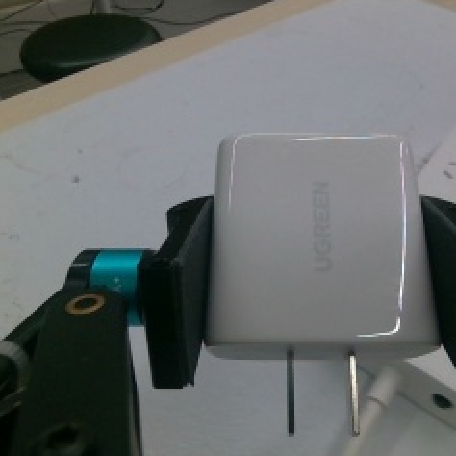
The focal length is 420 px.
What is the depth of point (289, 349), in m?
0.086
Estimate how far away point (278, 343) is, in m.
0.085
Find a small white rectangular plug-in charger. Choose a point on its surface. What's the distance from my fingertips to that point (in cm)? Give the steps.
Where the fingertips would meet: at (312, 252), depth ≈ 11.4 cm
Small white rectangular plug-in charger: at (320, 293), depth ≈ 8.8 cm
Forward = object depth − fingertip depth = 8.8 − 11.4 = -2.6 cm
Right of the fingertips ≈ -0.1 cm
Down from the fingertips ≈ 0.7 cm
Total distance = √(forward² + right² + down²) = √((-2.6)² + (-0.1)² + 0.7²) = 2.7 cm
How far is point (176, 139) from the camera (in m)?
0.337
